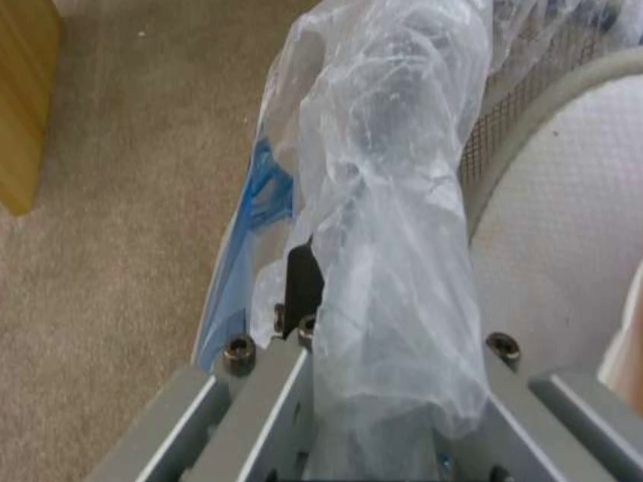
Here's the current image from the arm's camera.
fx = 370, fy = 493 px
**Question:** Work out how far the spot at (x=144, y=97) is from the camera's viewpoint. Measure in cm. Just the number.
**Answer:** 62

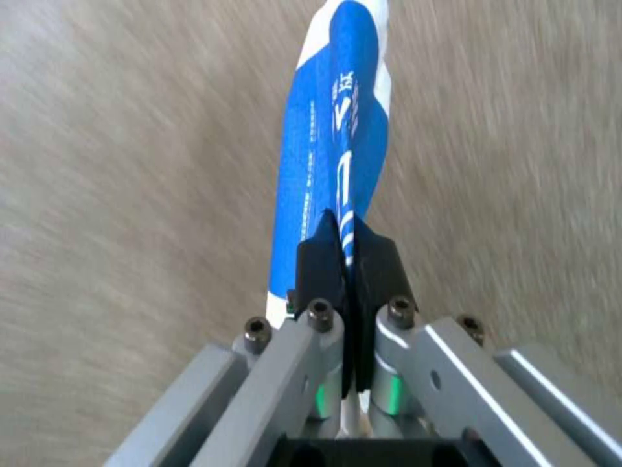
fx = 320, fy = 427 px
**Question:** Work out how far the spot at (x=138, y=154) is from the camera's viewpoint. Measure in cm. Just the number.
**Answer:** 21

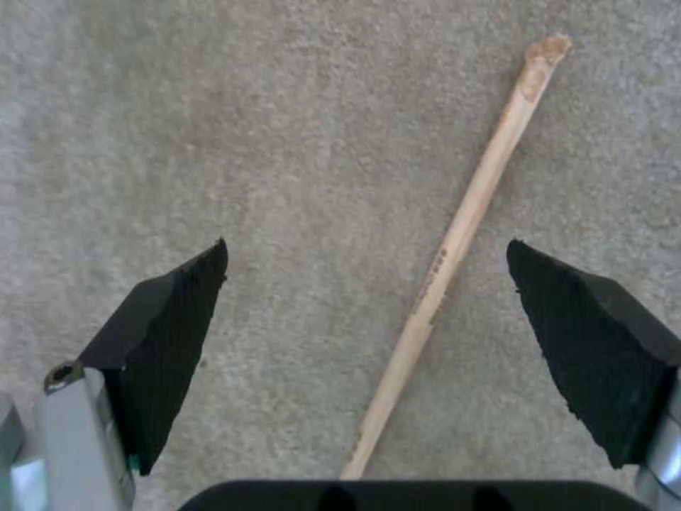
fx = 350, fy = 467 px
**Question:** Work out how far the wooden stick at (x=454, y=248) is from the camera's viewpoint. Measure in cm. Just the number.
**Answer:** 18

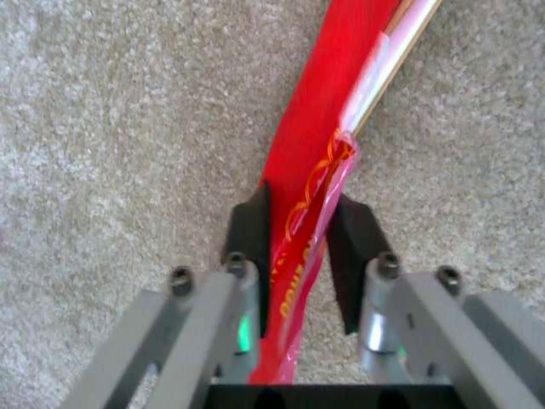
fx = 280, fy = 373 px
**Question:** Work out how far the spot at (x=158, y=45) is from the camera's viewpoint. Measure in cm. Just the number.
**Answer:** 14

